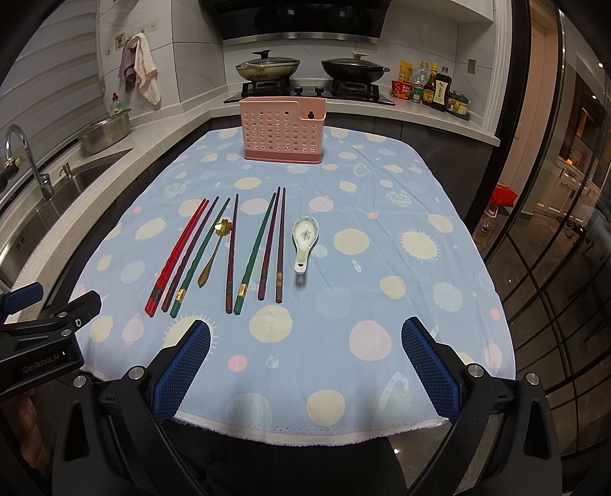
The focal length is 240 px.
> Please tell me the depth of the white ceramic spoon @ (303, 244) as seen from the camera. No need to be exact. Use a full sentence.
The distance between the lens and the white ceramic spoon @ (303, 244) is 319 mm.
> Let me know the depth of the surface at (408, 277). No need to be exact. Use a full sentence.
The surface at (408, 277) lies at roughly 286 mm from the camera.
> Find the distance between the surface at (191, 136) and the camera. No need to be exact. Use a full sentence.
The surface at (191, 136) lies at roughly 686 mm from the camera.
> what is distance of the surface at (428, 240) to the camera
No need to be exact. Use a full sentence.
From the viewpoint of this photo, the surface at (428, 240) is 336 mm away.
